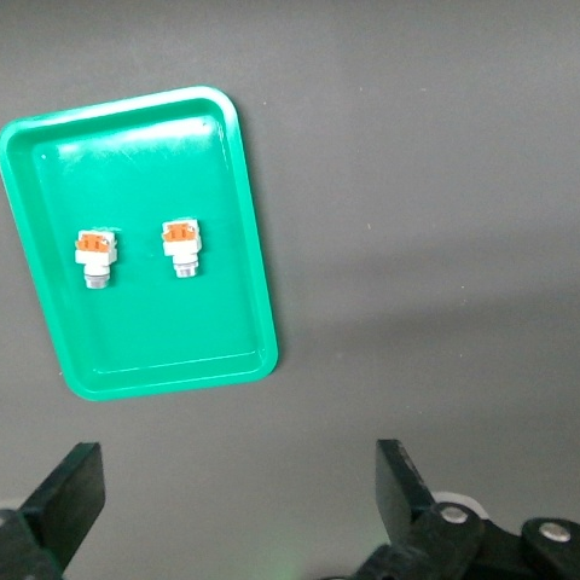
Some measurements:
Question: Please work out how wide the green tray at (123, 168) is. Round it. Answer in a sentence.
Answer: I'd say 10 inches.

